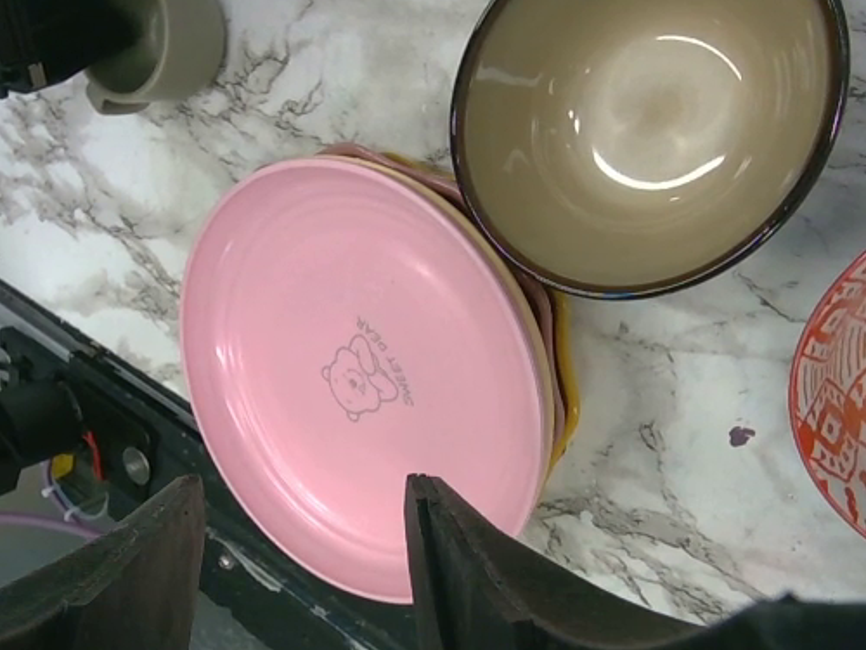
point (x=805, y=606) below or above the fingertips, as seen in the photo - below
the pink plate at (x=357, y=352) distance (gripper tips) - 6.5 inches
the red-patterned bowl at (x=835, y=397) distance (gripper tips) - 7.0 inches
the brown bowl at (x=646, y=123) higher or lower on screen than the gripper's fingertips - higher
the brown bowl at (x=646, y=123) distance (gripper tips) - 7.6 inches
